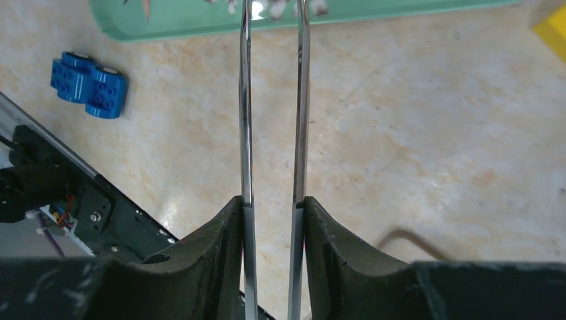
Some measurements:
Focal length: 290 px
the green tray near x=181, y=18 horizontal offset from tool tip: 0.105 m to the left
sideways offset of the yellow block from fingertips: 0.196 m to the right
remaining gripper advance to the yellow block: 0.125 m
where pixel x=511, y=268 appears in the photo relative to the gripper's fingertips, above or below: below
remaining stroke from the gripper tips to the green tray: 0.238 m
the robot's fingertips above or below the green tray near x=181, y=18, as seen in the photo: below
